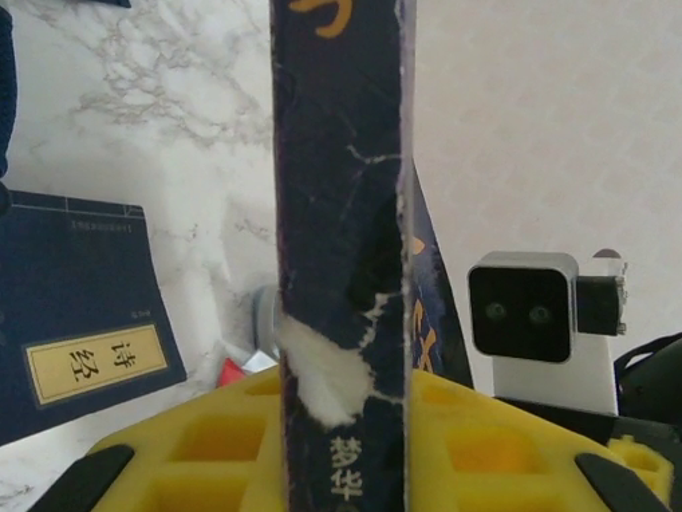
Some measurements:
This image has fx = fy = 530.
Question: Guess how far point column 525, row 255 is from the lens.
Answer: 22.8 centimeters

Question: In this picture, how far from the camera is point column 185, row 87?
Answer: 48.3 centimeters

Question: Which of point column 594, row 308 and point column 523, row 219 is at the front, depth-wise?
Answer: Point column 594, row 308

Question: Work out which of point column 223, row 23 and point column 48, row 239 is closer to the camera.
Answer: Point column 48, row 239

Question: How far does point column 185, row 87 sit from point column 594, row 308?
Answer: 41.0 centimeters

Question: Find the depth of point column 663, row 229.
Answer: 60.7 centimeters

